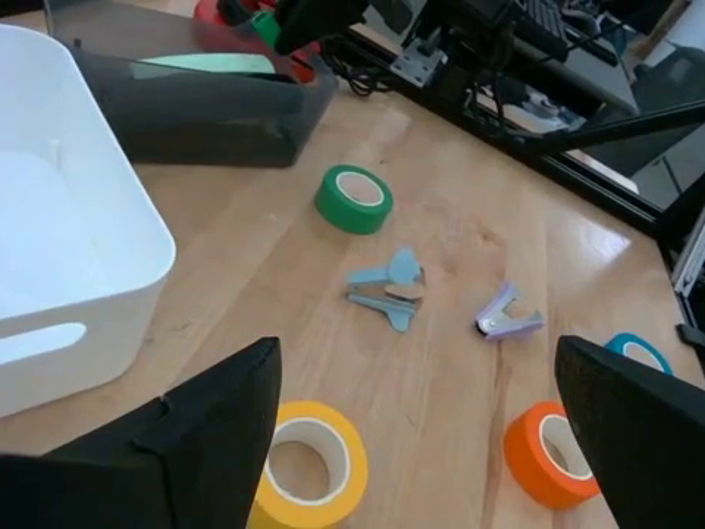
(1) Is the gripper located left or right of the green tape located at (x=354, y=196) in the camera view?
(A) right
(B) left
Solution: (A) right
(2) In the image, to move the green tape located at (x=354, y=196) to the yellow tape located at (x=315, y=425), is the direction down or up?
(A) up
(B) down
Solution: (B) down
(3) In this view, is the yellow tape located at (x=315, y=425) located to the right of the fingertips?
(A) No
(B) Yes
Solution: (A) No
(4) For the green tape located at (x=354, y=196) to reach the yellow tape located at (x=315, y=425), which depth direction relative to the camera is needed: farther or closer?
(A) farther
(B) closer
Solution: (B) closer
